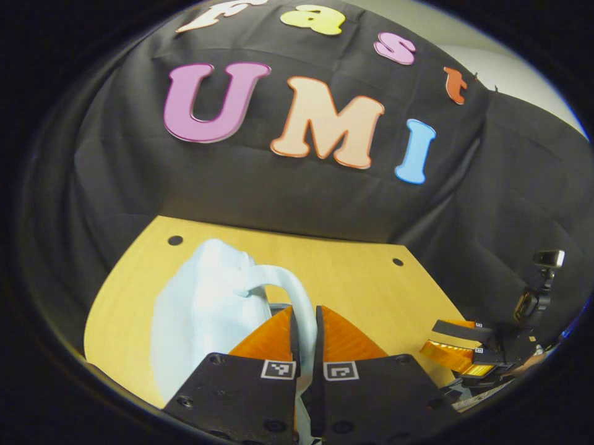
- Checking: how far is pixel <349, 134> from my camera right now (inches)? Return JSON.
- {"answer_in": 20.7}
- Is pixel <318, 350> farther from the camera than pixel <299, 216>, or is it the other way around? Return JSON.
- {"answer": "pixel <299, 216>"}
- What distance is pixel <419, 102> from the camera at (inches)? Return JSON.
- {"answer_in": 19.1}
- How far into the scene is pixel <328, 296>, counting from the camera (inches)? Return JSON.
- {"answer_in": 18.6}
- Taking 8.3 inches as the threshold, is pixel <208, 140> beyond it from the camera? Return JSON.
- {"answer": true}
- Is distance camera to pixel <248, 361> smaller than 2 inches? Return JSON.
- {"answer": false}
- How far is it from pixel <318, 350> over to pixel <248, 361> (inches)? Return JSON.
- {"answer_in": 1.4}
